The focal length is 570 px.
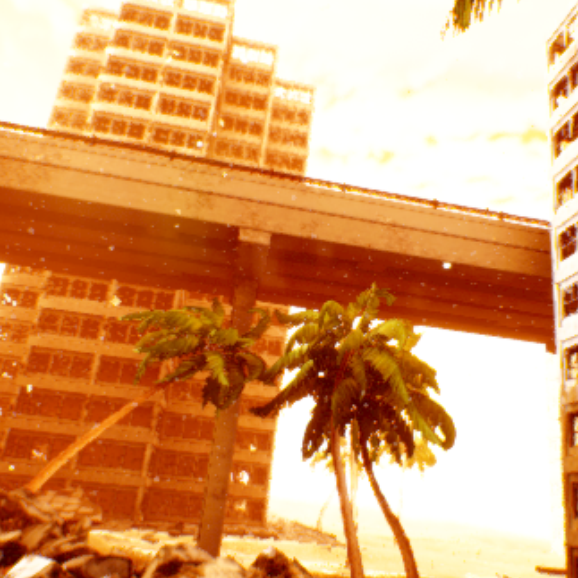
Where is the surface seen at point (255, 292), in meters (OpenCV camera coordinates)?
(-1.88, 0.21, 32.86)

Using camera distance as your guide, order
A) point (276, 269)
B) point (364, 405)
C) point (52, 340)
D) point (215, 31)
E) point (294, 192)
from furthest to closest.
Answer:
point (215, 31) > point (52, 340) > point (276, 269) > point (294, 192) > point (364, 405)

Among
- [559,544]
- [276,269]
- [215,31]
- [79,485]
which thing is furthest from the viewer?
[559,544]

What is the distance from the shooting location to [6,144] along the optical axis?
29.2 metres

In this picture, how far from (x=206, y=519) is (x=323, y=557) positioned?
11.4m

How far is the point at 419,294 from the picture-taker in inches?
1421

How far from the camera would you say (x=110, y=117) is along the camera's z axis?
166 feet

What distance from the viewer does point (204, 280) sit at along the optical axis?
128 ft

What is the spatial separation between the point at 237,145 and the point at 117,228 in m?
27.3

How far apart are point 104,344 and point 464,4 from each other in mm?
41996

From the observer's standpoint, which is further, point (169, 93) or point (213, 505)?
point (169, 93)

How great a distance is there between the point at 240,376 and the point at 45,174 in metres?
14.8

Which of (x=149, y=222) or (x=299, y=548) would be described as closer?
(x=149, y=222)

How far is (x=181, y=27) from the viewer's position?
56.7m

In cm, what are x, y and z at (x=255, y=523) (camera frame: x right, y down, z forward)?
(-293, 2084, 5076)

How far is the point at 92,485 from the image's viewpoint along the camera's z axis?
40885mm

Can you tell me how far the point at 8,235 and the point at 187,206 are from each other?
12379 millimetres

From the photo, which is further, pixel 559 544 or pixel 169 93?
pixel 559 544

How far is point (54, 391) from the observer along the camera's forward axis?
140 feet

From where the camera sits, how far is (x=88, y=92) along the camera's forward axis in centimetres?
5829

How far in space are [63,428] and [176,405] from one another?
9.39 meters

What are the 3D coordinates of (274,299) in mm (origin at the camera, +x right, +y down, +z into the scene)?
(-930, 760, 40309)

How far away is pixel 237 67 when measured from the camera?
6028cm
